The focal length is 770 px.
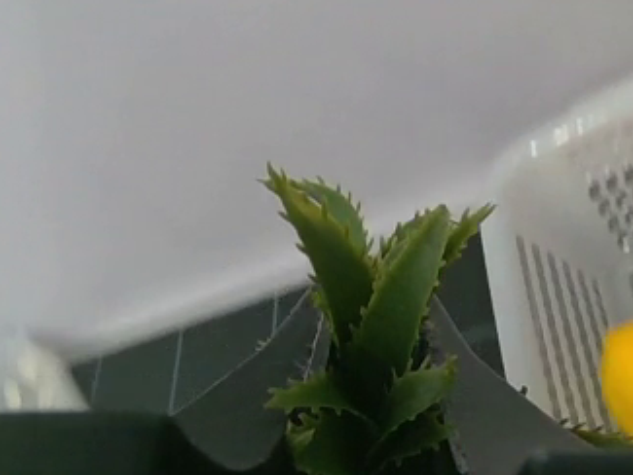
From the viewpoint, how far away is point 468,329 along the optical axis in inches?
19.29

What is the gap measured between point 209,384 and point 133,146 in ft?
0.678

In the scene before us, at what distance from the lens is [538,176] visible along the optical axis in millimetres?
398

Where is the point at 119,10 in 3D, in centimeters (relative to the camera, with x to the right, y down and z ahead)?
(-10.5, -12.2, 41.7)

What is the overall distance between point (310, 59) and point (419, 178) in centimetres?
13.1

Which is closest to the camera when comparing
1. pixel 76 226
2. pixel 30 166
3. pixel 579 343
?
pixel 579 343

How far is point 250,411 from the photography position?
85 millimetres

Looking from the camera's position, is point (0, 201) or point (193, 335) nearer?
point (0, 201)

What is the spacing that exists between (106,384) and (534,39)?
1.580 ft

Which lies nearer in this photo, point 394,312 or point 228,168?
point 394,312

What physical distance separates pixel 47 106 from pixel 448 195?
26.9 centimetres

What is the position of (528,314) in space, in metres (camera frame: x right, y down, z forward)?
(0.101, 0.037, 0.355)

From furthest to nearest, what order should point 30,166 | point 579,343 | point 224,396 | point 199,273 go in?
1. point 199,273
2. point 30,166
3. point 579,343
4. point 224,396

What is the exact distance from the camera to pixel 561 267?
1.312 feet

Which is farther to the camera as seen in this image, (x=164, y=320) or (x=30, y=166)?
(x=164, y=320)

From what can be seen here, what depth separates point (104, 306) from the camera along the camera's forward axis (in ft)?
2.324

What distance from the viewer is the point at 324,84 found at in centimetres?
45.4

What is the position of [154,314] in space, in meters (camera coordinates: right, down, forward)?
(-0.141, 0.068, 0.691)

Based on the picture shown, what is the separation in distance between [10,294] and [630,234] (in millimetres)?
524

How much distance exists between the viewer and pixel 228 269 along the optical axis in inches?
24.99

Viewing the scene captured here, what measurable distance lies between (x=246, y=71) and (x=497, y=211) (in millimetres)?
169

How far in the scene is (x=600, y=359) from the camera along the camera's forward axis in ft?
1.215

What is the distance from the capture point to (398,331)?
4.08 inches
